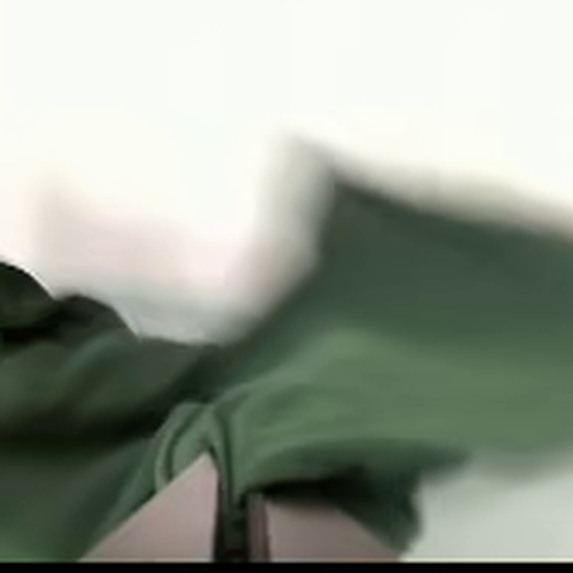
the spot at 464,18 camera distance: 297 mm.
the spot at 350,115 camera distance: 321 mm.
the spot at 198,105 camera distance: 364 mm.
